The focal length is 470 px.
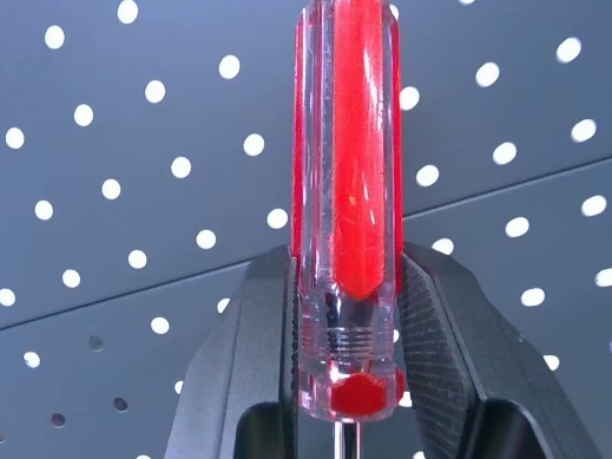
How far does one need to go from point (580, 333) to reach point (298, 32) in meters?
0.119

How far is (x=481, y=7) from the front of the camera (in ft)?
0.400

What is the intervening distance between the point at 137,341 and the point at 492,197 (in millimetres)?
119

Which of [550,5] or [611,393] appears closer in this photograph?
[550,5]

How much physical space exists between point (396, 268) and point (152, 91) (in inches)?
3.57

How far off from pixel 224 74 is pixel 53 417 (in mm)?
131

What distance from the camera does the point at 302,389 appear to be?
0.093m

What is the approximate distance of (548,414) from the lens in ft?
0.190

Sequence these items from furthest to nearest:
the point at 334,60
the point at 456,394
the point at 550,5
the point at 550,5, the point at 334,60, the point at 456,394

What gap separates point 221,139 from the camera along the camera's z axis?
0.449ft

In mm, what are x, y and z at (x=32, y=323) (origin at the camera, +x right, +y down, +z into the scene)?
(-91, 32, 155)

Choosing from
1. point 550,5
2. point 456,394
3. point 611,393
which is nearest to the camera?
point 456,394

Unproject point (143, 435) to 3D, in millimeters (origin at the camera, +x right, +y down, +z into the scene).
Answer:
(-55, 70, 158)

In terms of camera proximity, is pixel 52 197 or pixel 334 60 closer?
pixel 334 60

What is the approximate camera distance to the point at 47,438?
164mm

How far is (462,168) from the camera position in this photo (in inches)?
5.17

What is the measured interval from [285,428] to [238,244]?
0.085 metres

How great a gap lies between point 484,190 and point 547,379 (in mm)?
79

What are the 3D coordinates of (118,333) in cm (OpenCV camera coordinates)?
(-6.1, 3.4, 15.2)

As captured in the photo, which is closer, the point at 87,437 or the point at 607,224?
the point at 607,224

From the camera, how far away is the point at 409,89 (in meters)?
0.129

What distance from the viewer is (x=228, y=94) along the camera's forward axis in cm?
13.4

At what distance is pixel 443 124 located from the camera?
130 millimetres
